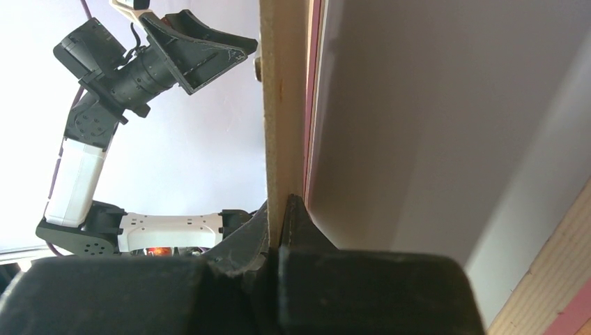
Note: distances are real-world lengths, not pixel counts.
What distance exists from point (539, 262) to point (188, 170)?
885 millimetres

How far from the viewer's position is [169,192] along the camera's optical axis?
3.046 ft

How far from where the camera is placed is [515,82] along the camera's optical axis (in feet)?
0.434

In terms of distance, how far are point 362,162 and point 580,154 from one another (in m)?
0.186

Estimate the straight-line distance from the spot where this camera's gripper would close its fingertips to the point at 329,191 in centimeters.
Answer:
24.4

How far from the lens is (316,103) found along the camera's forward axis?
385 millimetres

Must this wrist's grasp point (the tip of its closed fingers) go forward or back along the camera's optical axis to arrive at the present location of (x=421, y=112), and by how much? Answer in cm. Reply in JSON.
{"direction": "forward", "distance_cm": 4.6}

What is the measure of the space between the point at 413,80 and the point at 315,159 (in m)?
0.224

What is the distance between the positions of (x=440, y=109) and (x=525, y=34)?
0.058 meters

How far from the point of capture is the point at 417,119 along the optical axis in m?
0.202

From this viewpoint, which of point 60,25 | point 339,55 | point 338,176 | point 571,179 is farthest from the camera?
point 60,25

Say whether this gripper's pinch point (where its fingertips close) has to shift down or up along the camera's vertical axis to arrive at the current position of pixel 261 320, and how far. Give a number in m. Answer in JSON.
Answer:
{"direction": "down", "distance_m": 0.022}

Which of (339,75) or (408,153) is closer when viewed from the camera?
(408,153)

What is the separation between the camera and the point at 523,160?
13.2 centimetres

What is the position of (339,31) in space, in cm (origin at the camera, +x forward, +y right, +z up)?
(31.5, 4.9, 14.2)

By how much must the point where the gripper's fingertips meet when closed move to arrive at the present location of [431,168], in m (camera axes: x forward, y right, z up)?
(0.043, 0.095, 0.016)

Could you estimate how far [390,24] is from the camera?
22.2 centimetres

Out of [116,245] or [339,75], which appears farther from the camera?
[116,245]

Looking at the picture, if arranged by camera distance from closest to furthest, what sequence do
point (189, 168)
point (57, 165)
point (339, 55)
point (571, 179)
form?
point (571, 179) → point (339, 55) → point (57, 165) → point (189, 168)

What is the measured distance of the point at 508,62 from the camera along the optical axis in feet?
0.441

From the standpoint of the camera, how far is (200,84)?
377mm

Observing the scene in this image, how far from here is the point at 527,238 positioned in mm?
132

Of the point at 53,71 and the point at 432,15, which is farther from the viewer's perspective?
the point at 53,71

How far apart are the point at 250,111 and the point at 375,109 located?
2.070 ft

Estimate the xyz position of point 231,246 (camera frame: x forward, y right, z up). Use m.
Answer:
(0.083, -0.017, -0.022)

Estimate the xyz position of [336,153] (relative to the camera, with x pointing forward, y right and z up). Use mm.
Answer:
(353, 52, 15)

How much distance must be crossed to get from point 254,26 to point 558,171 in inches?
28.75
